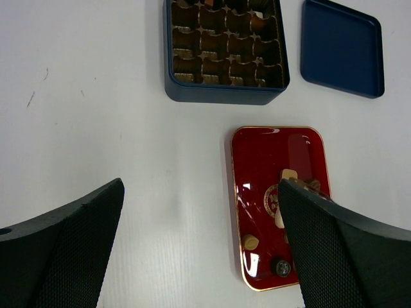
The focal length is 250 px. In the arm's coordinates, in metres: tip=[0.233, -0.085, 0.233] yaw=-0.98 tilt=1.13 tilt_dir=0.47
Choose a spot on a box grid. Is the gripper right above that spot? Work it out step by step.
Box grid: at (224, 48)
Spot straight below the gripper: (163, 203)
Offset right in the picture: about 0.080 m
Offset up in the picture: about 0.231 m
Picture right, in the arm's axes = (cos(yaw), sin(yaw)) = (cos(-0.98), sin(-0.98)) = (0.557, -0.830)
Picture up, in the arm's axes = (-sin(yaw), cos(yaw)) = (0.830, 0.557)
Move = offset right * picture right + offset up * picture up = 0.080 * (0.557, -0.830) + 0.231 * (0.830, 0.557) = (0.236, 0.062) m
Target = tip + move = (0.233, -0.085) + (0.236, 0.062) = (0.469, -0.023) m
Distance to move = sqrt(0.236^2 + 0.062^2) = 0.244 m
Lined up (within 0.02 m)? 0.244 >= 0.02, so no
